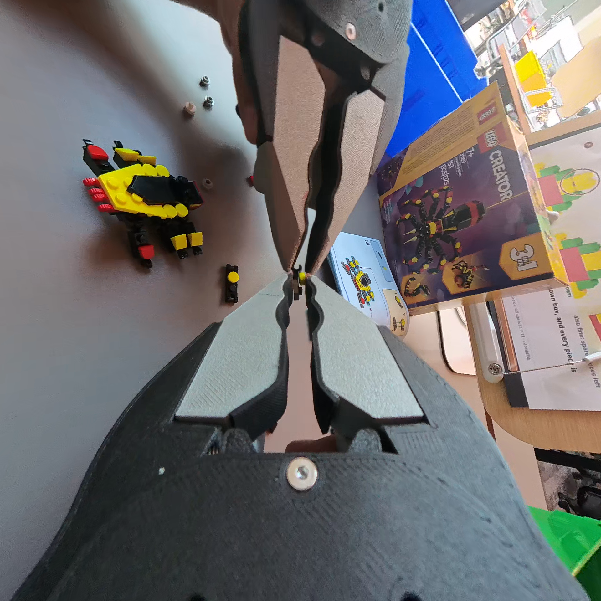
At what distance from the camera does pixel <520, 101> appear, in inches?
58.8 inches.
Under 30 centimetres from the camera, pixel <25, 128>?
Yes.
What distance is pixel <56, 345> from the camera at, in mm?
127 millimetres.
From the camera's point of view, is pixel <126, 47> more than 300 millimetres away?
No.
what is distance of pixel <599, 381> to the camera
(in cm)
23.6 centimetres.
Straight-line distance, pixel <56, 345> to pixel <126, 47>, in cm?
21.2 centimetres.
